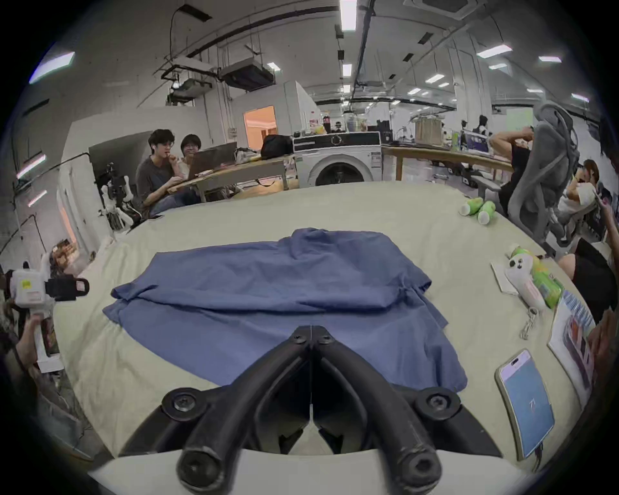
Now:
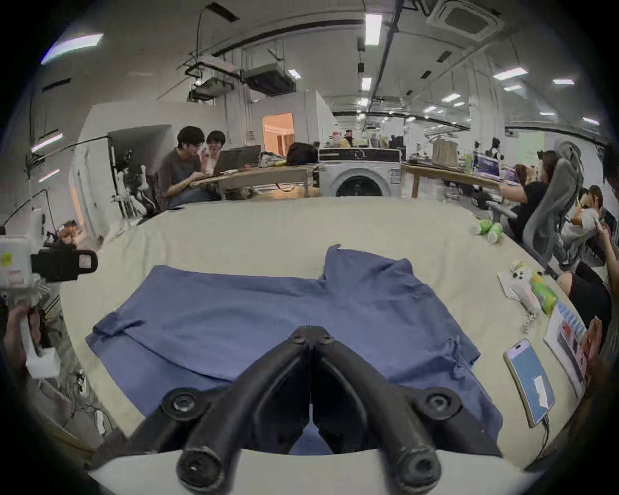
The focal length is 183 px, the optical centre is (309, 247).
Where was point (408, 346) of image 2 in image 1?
hidden
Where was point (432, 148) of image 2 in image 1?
[415, 127]
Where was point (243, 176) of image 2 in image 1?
[219, 175]
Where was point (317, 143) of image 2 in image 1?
[298, 134]
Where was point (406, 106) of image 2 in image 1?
[390, 90]
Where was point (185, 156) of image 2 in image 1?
[160, 163]
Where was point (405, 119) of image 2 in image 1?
[390, 103]
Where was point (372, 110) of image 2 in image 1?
[355, 96]
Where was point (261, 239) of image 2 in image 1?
[224, 242]
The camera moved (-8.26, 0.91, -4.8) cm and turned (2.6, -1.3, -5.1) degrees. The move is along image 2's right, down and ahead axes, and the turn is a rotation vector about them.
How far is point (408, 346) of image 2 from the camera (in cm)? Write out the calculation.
In image 1: hidden, so can't triangulate
Estimated depth ≈ 20.1 cm
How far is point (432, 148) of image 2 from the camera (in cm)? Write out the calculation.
In image 1: (415, 127)
Lens distortion: too large to triangulate
Estimated depth ≈ 108.0 cm
